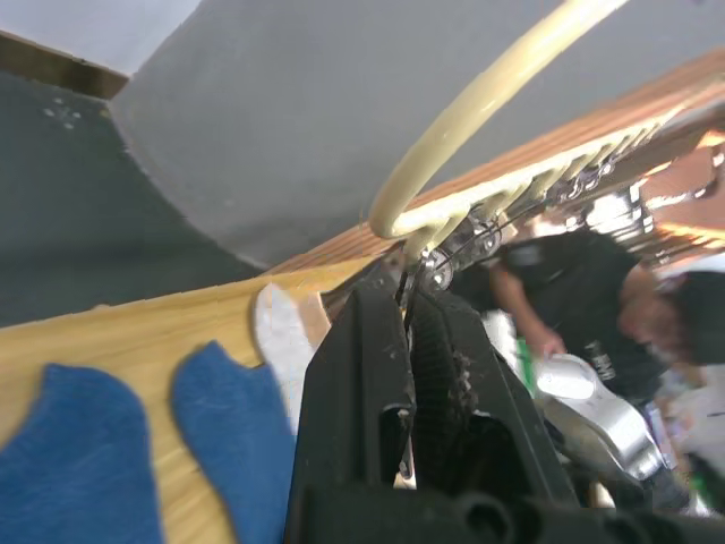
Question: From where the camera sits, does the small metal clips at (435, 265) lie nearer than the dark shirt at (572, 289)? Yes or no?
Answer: yes

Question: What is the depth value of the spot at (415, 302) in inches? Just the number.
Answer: 3.4

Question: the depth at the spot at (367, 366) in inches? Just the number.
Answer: 2.6

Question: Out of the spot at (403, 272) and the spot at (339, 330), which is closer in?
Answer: spot at (339, 330)

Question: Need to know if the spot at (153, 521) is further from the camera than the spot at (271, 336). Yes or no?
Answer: no

